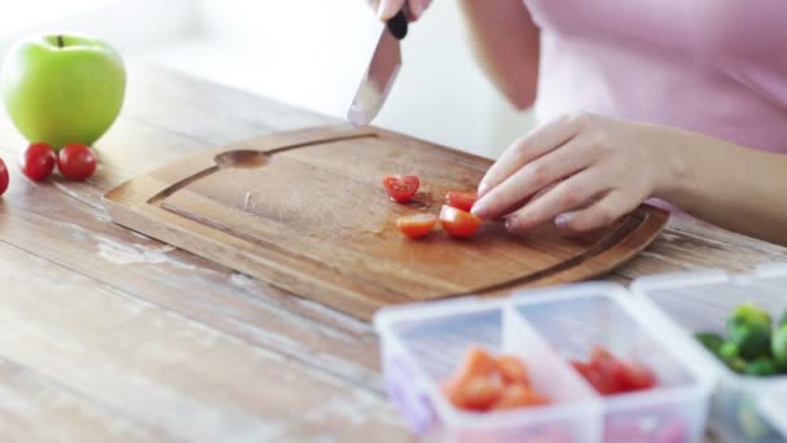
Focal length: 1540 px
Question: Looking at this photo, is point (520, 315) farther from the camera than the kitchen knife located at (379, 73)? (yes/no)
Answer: no

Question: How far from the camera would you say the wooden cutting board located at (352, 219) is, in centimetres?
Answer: roughly 119.2 cm

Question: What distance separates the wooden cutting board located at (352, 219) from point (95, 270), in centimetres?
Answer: roughly 20.0 cm

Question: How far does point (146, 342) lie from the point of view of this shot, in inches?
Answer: roughly 40.7 in

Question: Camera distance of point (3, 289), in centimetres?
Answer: roughly 111.0 cm

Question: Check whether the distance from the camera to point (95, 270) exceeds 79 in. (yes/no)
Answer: no

